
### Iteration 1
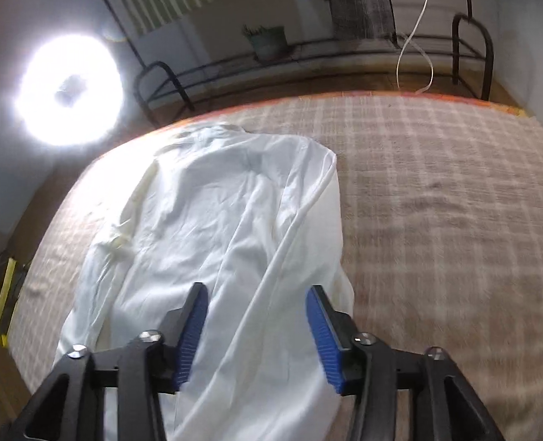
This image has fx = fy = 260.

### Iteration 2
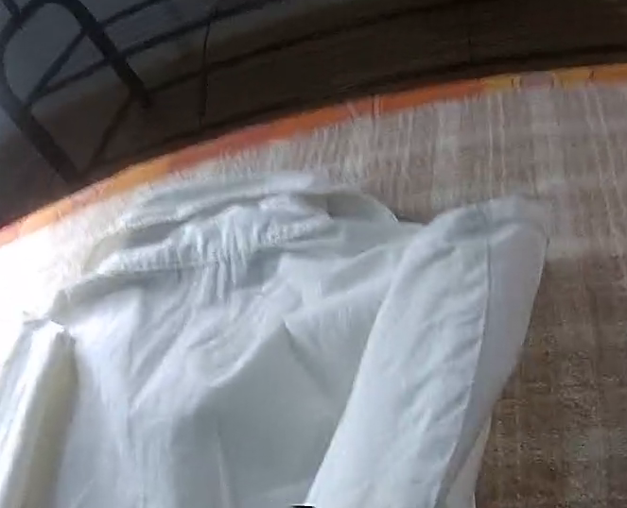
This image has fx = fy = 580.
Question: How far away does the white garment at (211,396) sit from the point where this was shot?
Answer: 21.8cm

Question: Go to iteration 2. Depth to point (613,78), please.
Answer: 26.9cm

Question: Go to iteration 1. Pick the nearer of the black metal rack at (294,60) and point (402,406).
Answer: Point (402,406)

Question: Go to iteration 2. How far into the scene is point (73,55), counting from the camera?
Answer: 108.2cm

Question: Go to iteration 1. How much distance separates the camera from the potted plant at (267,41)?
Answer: 80.1cm

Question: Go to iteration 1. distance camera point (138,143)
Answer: 54.4cm

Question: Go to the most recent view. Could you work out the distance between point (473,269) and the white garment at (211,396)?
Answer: 11.7cm

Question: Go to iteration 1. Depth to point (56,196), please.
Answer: 147.1cm

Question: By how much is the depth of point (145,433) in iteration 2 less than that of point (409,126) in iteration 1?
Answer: 8.6cm

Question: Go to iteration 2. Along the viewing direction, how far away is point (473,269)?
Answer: 15.2cm

